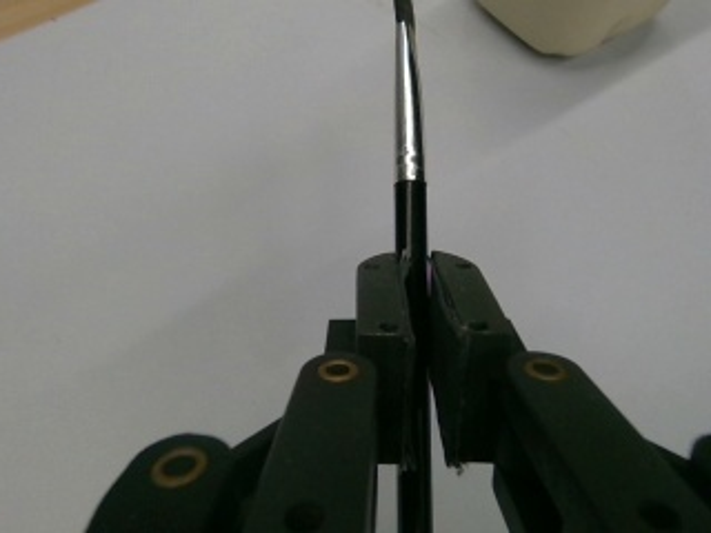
closer one? pixel <478, 332> / pixel <67, 416>
[A] pixel <67, 416> [B] pixel <478, 332>
Answer: B
the depth at pixel <323, 411>?
[A] 0.7 in [B] 1.3 in [C] 2.4 in [D] 4.4 in
Answer: C
Could you estimate how far pixel <418, 214> is from the camera?
[A] 6.7 in [B] 3.7 in [C] 2.0 in
Answer: B
Nearer to camera: pixel <63, 420>, or pixel <234, 94>?
[A] pixel <234, 94> [B] pixel <63, 420>
Answer: B
how far apart pixel <234, 94> and pixel <63, 420>
[A] 3.8 in [B] 6.2 in
Answer: B
Report the depth value at pixel <621, 360>.
[A] 13.1 in [B] 6.4 in [C] 26.9 in [D] 55.3 in
Answer: B
Any idea how far pixel <418, 214> is from pixel <621, 360>?
[A] 2.2 in [B] 4.4 in
Answer: B
Give the 3D distance separating pixel <323, 411> and pixel <67, 416>.
[A] 1.0 in [B] 3.2 in [C] 5.8 in [D] 1.7 in
Answer: C
